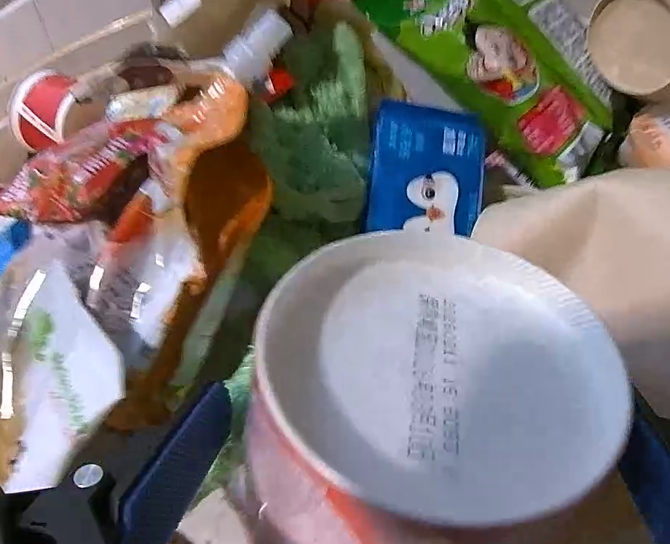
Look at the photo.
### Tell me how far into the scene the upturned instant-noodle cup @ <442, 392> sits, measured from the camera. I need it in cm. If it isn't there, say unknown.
Somewhere near 7.9 cm.

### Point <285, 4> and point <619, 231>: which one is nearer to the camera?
It's point <619, 231>.

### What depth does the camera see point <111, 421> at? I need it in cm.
Depth: 12.4 cm.

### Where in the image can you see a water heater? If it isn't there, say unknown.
unknown

